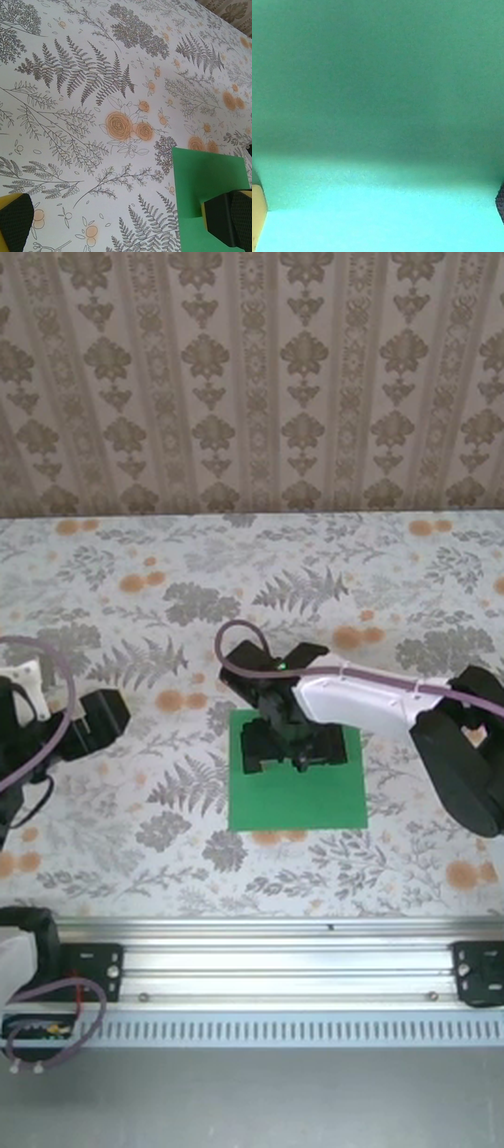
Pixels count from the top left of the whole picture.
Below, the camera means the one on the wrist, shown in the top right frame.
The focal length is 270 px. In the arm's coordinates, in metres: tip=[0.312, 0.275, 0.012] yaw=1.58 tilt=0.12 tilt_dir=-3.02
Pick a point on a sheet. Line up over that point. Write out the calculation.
Sheet: pixel (379, 52)
Spot straight below the gripper: (384, 195)
Offset right in the image ≈ -0.001 m
Offset up in the image ≈ 0.050 m
Image right, in the arm's axes = (cos(yaw), sin(yaw)) = (cos(1.58), sin(1.58)) = (-0.009, 1.000)
Image up, in the arm's axes = (-sin(yaw), cos(yaw)) = (-1.000, -0.009)
Move = offset right * image right + offset up * image up = -0.001 * (-0.009, 1.000) + 0.050 * (-1.000, -0.009) = (-0.050, -0.001) m
Target = tip + move = (0.312, 0.275) + (-0.050, -0.001) = (0.262, 0.274) m
Length of the move = sqrt((-0.050)^2 + (-0.001)^2) = 0.050 m
Lined up already (within 0.02 m)? 0.050 >= 0.02, so no
